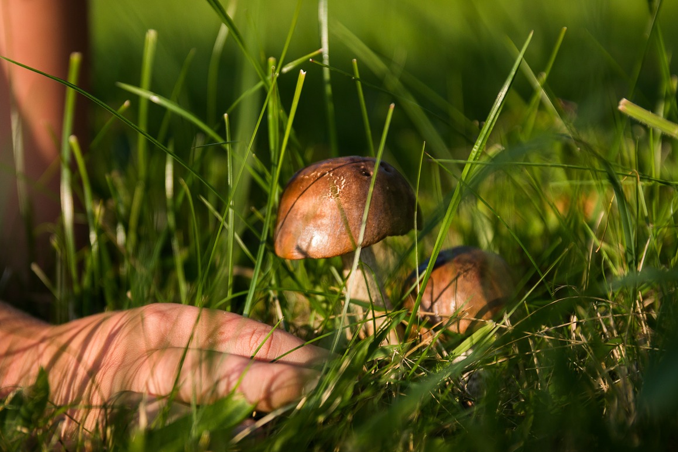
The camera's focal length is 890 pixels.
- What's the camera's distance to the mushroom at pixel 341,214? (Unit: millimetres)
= 323
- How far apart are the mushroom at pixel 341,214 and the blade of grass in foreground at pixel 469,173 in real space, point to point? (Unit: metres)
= 0.049
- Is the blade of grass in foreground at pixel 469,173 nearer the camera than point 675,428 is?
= no
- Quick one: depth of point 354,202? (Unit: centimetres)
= 32.6
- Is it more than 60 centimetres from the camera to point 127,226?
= no
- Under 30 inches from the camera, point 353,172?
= yes
